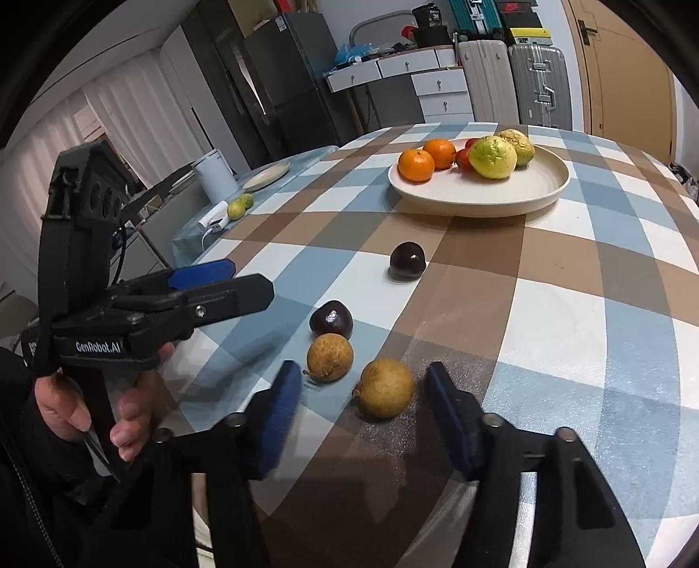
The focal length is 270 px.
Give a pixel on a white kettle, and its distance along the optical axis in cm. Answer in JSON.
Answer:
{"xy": [214, 177], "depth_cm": 91.1}

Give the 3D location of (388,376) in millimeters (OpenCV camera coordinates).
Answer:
(12, 33, 115)

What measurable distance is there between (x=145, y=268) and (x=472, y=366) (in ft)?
4.398

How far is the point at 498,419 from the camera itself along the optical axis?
76 millimetres

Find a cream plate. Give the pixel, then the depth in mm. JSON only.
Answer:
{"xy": [480, 205], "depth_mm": 179}

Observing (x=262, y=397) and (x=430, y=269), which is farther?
(x=430, y=269)

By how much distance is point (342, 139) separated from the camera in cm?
187.6

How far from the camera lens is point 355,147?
0.506 metres

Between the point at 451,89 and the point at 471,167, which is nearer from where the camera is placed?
the point at 471,167

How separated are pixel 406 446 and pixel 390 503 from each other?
0.030 m

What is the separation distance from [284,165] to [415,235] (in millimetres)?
885

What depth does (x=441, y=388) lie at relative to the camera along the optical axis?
0.325ft

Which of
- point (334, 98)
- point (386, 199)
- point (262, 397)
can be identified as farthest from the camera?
point (334, 98)

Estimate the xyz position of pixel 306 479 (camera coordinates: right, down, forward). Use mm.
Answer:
(-28, 91, 114)

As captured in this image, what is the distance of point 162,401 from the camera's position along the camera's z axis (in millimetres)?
181

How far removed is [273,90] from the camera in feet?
5.464

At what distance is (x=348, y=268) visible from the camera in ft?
0.718

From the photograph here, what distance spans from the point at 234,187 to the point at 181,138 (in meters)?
2.687

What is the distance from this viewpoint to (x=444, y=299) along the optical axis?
16.6cm
